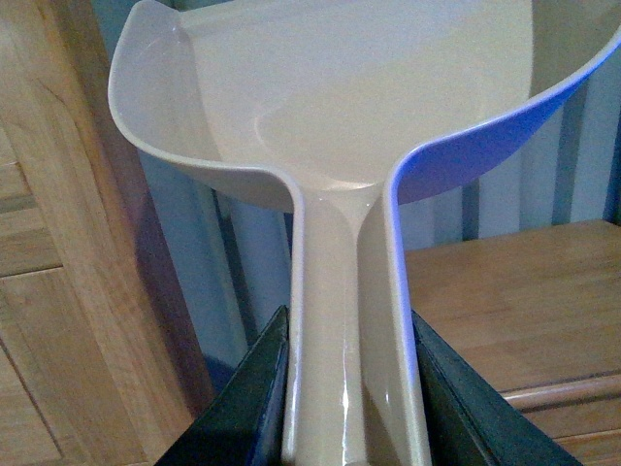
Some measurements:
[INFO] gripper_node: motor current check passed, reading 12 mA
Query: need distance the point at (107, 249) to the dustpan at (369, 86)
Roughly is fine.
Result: The segment joining the point at (107, 249) and the dustpan at (369, 86) has a length of 9 in.
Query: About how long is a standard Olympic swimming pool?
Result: 50 metres
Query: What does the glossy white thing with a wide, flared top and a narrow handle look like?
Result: Dustpan
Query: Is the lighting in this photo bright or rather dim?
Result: Rather dim
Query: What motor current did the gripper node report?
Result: The gripper node reported a motor current of 12 mA.
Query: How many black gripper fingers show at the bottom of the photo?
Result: Two fingers
